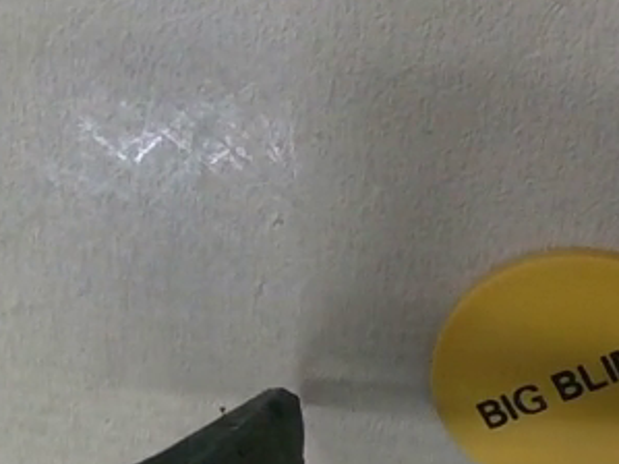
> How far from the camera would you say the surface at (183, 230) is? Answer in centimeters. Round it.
Depth: 15 cm.
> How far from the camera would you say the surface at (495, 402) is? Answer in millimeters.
It's about 150 mm away.
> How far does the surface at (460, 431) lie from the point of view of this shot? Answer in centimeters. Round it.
It's roughly 15 cm from the lens.
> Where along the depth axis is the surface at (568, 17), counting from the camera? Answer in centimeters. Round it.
Its depth is about 12 cm.
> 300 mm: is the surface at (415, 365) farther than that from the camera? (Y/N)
N
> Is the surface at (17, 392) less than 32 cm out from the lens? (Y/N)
Y
